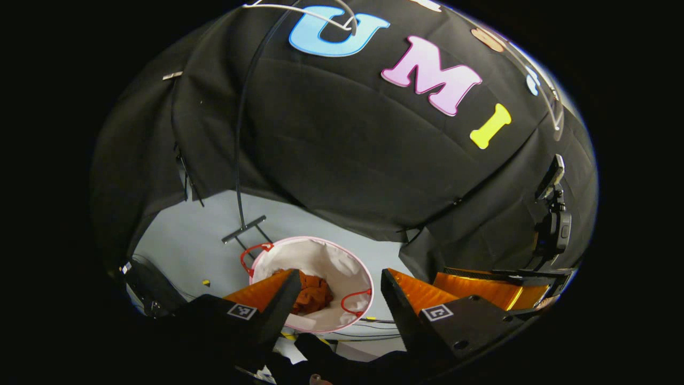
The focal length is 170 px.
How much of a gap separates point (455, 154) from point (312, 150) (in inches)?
26.99

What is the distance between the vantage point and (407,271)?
1.141 meters

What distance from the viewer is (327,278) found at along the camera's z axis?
69.4 centimetres

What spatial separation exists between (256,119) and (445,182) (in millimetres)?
1009

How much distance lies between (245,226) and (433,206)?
1.171m

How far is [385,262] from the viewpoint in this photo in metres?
1.163

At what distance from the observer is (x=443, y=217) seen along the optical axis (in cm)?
102.8

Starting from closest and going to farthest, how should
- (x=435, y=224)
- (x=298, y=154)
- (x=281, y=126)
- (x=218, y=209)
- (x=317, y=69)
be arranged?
(x=317, y=69) < (x=281, y=126) < (x=298, y=154) < (x=218, y=209) < (x=435, y=224)

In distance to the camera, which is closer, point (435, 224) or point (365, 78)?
point (365, 78)

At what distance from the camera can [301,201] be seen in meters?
1.023

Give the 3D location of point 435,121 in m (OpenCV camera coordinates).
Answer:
(0.387, -0.349, 0.572)

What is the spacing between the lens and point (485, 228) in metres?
0.773

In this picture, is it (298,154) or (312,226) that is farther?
(312,226)

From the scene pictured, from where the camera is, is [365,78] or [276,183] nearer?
[365,78]

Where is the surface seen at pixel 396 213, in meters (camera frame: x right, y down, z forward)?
(0.350, 0.130, 1.049)

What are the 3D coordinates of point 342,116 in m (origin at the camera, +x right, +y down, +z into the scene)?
(0.003, -0.345, 0.601)

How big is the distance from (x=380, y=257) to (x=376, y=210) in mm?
448

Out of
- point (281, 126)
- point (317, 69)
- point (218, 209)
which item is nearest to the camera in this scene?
point (317, 69)

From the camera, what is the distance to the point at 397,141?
0.671 m

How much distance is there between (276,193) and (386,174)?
68.2cm

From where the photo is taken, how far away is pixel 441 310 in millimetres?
62

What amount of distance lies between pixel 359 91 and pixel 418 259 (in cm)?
122.3

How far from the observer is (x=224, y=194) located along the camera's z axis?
99.1 centimetres
